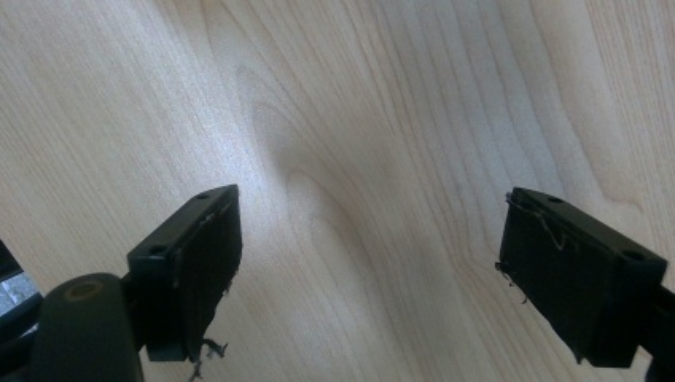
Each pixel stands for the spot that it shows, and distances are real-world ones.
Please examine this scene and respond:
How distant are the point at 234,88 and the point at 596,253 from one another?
0.415 ft

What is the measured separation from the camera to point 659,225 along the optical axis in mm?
153

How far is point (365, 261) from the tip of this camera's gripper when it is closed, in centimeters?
4.8

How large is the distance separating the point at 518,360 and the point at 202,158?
175mm

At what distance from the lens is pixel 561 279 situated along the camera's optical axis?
0.077 metres

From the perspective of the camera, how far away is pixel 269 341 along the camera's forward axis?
161 millimetres

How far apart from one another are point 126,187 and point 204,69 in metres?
0.059

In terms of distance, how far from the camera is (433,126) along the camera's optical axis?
0.465 ft

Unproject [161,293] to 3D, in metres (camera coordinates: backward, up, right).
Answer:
(-0.065, -0.020, -0.033)

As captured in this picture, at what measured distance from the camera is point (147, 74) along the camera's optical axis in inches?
5.31

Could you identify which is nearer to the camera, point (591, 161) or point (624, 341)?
point (624, 341)

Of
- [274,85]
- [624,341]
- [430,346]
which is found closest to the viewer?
[624,341]

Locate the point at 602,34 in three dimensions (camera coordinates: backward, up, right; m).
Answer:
(-0.135, 0.061, 0.104)

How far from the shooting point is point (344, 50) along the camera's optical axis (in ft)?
0.441

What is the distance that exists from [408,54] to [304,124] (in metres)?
0.049

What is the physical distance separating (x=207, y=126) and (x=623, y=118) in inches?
6.73

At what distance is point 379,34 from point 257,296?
123mm

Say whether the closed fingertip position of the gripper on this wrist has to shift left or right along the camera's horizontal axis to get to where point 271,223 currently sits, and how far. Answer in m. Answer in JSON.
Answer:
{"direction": "left", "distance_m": 0.037}

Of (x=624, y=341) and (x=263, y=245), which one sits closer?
(x=624, y=341)

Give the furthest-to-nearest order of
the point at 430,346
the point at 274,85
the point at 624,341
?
the point at 430,346 → the point at 274,85 → the point at 624,341

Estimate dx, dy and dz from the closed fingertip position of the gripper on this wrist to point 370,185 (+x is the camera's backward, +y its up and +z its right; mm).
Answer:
(-34, 9, 5)

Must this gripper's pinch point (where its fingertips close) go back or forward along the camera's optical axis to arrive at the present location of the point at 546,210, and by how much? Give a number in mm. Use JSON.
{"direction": "back", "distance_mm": 30}

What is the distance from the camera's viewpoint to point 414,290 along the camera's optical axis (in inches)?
6.20

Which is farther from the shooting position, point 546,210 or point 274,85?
point 274,85

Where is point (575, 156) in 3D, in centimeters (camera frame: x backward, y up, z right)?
(-14.6, 1.4, 10.1)

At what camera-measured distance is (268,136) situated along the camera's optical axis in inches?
5.56

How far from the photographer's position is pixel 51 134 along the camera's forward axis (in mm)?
139
